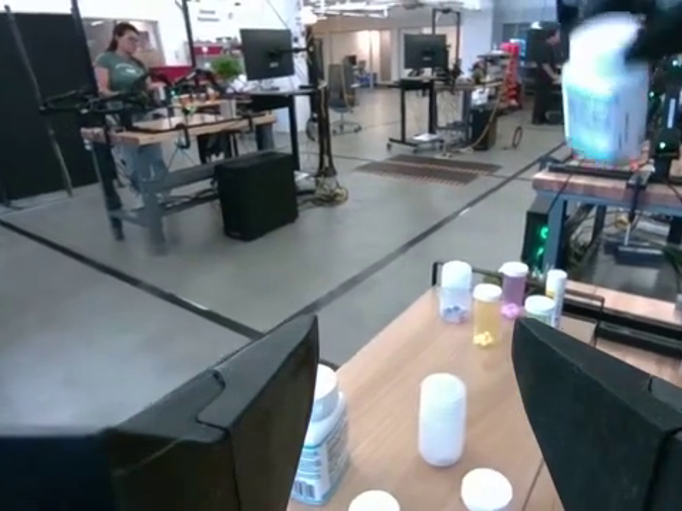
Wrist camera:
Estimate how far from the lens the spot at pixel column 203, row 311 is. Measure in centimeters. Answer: Looks like 260.5 centimeters.
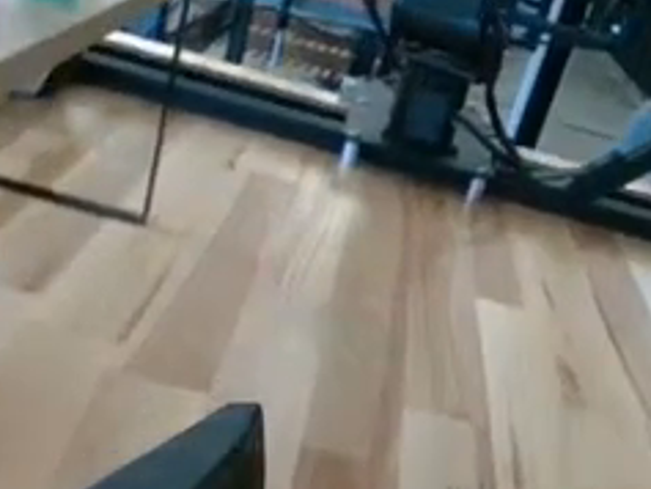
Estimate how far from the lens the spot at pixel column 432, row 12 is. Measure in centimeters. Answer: Looks like 69.7 centimeters.
